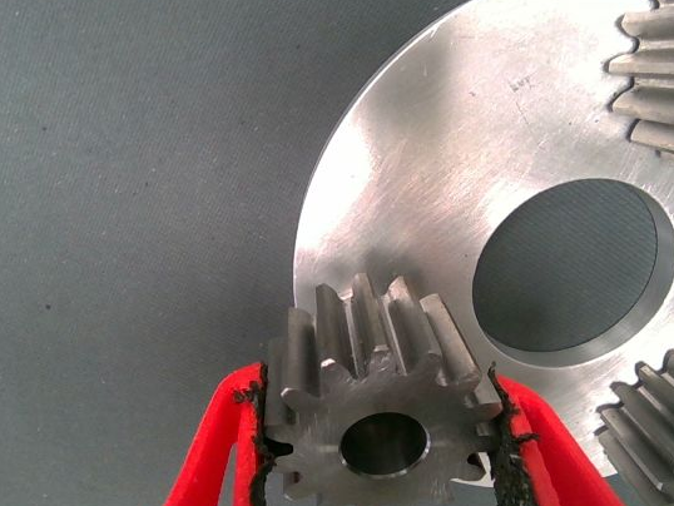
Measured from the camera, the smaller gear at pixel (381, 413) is 8.7cm away.
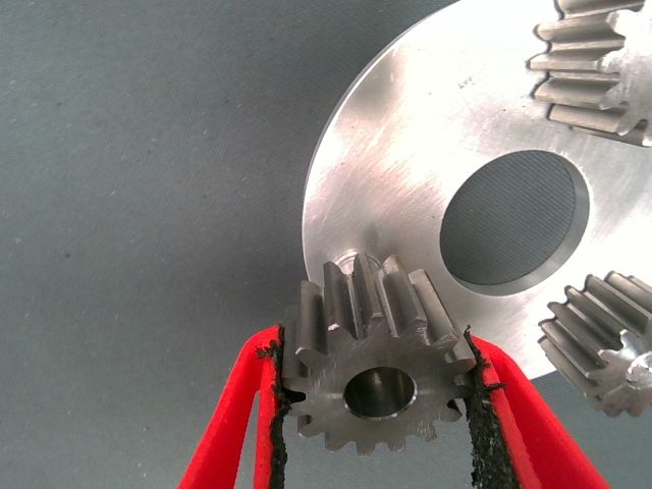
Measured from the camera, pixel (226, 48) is 10.7cm away.
